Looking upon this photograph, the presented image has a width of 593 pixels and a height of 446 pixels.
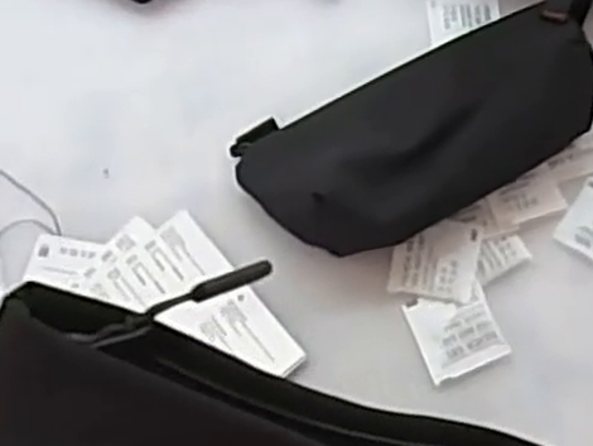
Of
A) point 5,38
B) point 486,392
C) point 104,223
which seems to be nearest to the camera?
point 486,392

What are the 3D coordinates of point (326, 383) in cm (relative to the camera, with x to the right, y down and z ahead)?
(1.5, 7.5, 44.2)

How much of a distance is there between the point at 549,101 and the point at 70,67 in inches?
10.64

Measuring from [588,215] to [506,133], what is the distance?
6.2cm

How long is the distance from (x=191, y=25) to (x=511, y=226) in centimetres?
21.9

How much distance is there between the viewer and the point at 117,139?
1.668ft

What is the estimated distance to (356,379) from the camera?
0.44m

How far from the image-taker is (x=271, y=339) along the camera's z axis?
449 mm

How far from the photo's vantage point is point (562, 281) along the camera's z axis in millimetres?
445

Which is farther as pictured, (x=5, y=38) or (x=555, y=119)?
(x=5, y=38)

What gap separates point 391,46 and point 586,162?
12.9 cm

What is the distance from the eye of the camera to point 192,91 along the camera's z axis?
51.2 cm

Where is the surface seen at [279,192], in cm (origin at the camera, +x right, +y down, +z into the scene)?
(-0.8, -1.5, 45.0)

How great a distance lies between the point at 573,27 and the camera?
459mm

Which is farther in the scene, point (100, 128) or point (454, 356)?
point (100, 128)

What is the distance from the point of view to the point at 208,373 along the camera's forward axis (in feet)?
0.82

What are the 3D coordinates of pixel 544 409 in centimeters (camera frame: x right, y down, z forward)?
(11.8, 8.9, 43.0)

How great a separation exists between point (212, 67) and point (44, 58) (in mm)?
97

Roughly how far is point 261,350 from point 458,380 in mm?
95

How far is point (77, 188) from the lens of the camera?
498 mm

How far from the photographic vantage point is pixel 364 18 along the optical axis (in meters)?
0.52

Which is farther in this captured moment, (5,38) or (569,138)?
(5,38)

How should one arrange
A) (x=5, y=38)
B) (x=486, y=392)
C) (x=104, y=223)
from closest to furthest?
(x=486, y=392) → (x=104, y=223) → (x=5, y=38)
